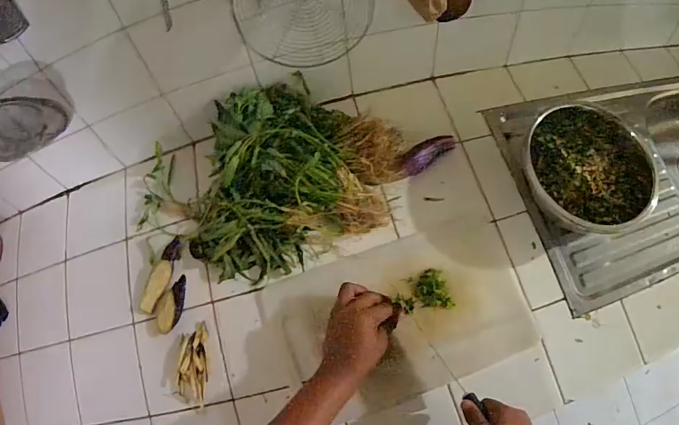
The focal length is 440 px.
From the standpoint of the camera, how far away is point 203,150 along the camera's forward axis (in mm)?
783

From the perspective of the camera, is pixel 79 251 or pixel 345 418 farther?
pixel 79 251

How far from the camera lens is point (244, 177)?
0.68 metres

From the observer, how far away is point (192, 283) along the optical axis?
0.68m

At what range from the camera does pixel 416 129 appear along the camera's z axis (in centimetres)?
72.1

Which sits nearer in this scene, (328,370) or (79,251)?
(328,370)

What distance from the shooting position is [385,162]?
2.217 ft

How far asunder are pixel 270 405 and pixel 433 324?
264 mm

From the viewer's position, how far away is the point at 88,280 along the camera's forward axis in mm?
711

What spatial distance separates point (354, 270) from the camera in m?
0.65

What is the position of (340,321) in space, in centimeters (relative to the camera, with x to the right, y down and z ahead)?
(-0.1, 14.0, 56.3)

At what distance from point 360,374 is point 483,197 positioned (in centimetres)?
33.7

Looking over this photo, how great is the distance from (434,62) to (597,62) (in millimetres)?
356

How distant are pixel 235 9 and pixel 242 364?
492mm

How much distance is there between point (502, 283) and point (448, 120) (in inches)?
11.59

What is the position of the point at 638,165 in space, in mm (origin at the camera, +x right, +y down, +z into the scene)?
(501, -86, 622)

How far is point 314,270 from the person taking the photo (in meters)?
0.66

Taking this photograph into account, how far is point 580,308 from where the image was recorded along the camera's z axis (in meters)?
0.57

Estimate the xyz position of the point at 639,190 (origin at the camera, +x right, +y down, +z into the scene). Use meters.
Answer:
(0.506, -0.042, 0.627)

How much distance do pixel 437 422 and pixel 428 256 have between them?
243mm
